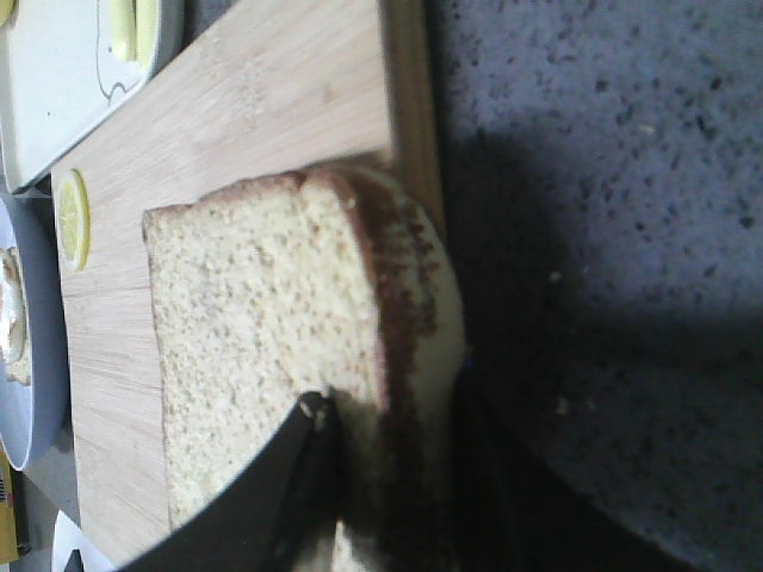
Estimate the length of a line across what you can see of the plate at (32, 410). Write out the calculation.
True size ≈ 18.1 cm
Edges: (34, 217), (34, 459)
Size in the image = 459 - 217 = 242 px
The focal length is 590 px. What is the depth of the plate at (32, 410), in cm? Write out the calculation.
Depth = focal length · true size / size in the image = 590 · 18.1 / 242 = 44.1 cm
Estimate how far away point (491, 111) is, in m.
0.137
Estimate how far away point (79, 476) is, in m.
0.373
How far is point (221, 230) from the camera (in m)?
0.161
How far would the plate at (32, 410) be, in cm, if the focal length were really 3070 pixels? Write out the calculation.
Depth = focal length · true size / size in the image = 3070 · 18.1 / 242 = 229.6 cm
